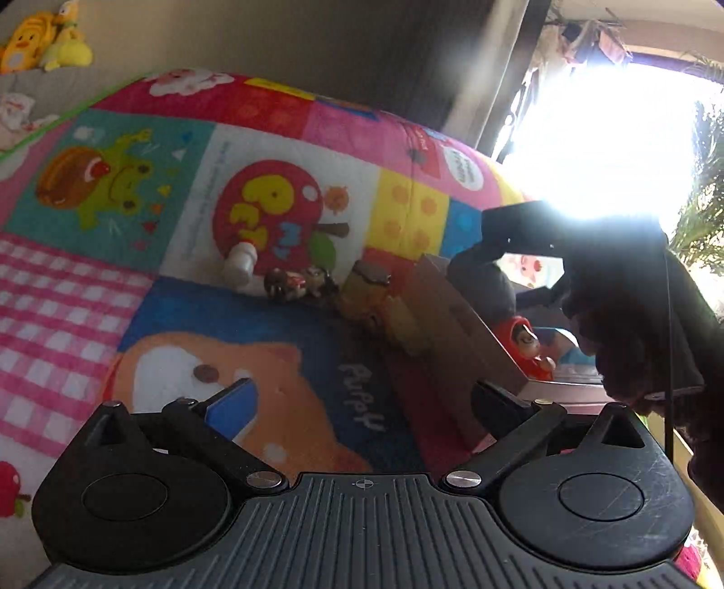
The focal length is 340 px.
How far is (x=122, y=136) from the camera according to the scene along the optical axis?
28.0 cm

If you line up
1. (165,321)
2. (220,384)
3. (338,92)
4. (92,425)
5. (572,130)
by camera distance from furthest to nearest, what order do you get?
(572,130), (338,92), (165,321), (220,384), (92,425)

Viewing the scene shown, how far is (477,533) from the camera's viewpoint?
1.76 inches

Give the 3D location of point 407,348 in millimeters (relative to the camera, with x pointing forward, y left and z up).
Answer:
(279, -37, -40)

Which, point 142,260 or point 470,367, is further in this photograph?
point 142,260

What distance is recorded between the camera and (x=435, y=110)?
2.118 ft

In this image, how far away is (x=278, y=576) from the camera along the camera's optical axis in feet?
0.12

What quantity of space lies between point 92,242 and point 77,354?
0.462ft

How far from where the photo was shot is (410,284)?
1.150 ft

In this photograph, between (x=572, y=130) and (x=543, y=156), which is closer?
(x=572, y=130)

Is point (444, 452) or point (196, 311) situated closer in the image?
point (444, 452)

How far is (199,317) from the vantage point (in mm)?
239

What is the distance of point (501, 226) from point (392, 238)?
16.1cm

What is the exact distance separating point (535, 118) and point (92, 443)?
2.92 metres

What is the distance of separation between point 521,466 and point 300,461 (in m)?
0.13

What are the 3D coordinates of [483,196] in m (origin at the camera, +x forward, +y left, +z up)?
(0.449, -0.173, 0.148)

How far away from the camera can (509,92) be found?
0.64m

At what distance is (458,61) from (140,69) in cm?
100.9

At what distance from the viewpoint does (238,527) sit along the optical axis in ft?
0.15

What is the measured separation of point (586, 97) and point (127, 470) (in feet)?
9.31

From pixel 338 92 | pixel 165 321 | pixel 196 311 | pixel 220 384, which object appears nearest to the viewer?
pixel 220 384

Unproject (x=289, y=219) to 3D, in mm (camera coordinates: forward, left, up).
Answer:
(342, 76, 84)

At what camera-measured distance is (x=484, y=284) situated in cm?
28.6
